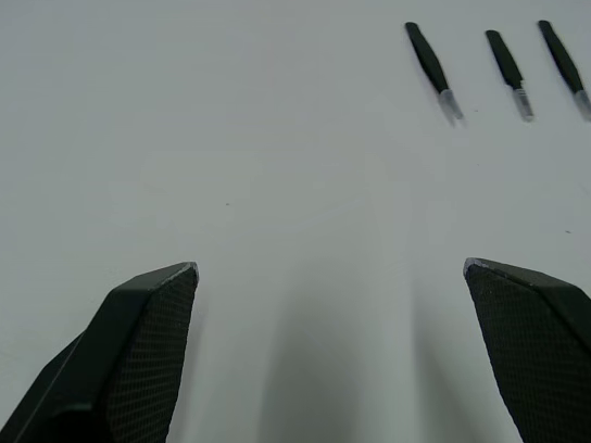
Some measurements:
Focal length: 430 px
Q1. What's the depth to the spot at 515,100 in centimeters? Leave out the unit.
A1. 23.0

Q2. What's the depth to the spot at 346,363 in centimeters? Leave out the unit.
A2. 12.9

Q3. What's the depth to the spot at 146,319 in centimeters? Leave out the unit.
A3. 6.9

Q4. What's the depth to the spot at 224,385 in centimeters? Leave out the unit.
A4. 12.4

Q5. What's the depth to the spot at 347,434 in centimeters? Leave out the unit.
A5. 11.5

Q6. What's the depth to the spot at 426,54 in centimeters? Leave out the unit.
A6. 25.6

Q7. Report the depth value at the spot at 164,303. Measure in centimeters. Leave out the unit.
A7. 7.9

Q8. what is distance between the spot at 346,363 and the spot at 146,319
Measure in centimeters. Leave out the unit.
A8. 7.7

